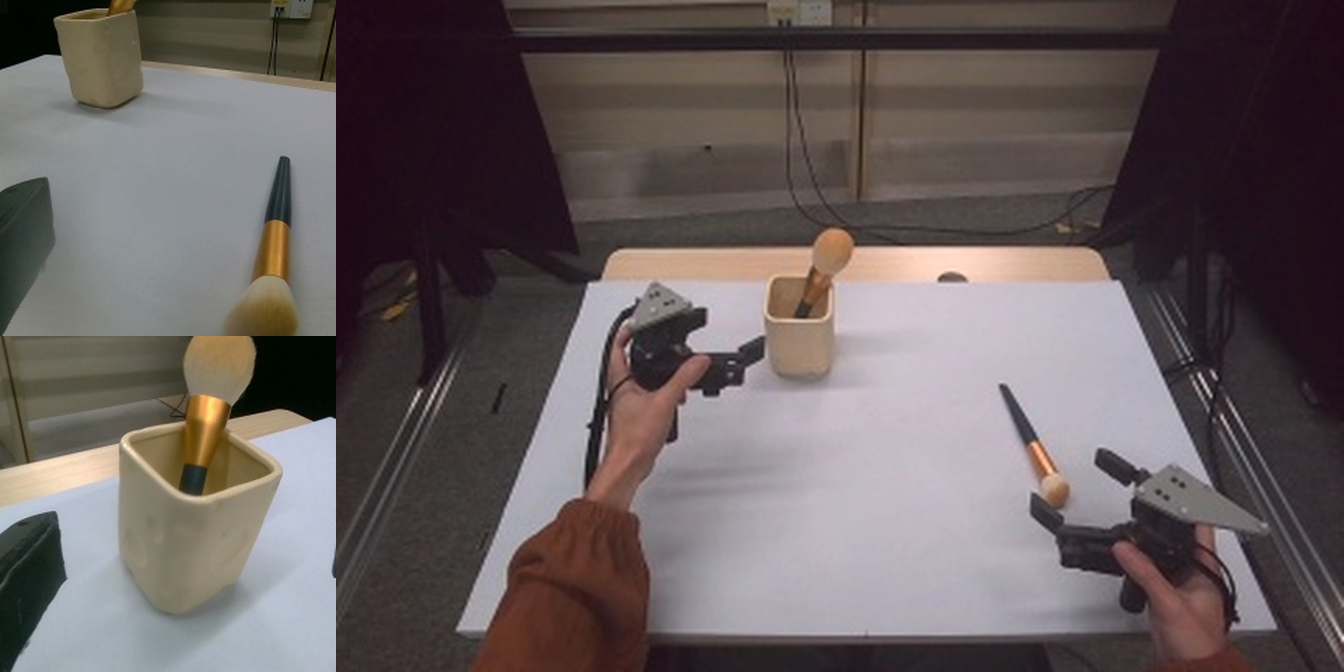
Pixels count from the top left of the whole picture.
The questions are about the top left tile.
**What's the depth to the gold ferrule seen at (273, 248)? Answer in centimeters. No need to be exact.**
Looks like 17 cm.

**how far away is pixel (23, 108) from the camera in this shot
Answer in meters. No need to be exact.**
It's about 0.42 m away.

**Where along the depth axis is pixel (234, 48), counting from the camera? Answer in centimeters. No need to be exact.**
Roughly 148 cm from the viewpoint.

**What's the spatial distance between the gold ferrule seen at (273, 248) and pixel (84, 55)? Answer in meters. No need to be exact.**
0.30 m

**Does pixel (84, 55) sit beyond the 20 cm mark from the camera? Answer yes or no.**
yes

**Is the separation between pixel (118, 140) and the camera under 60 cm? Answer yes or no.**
yes

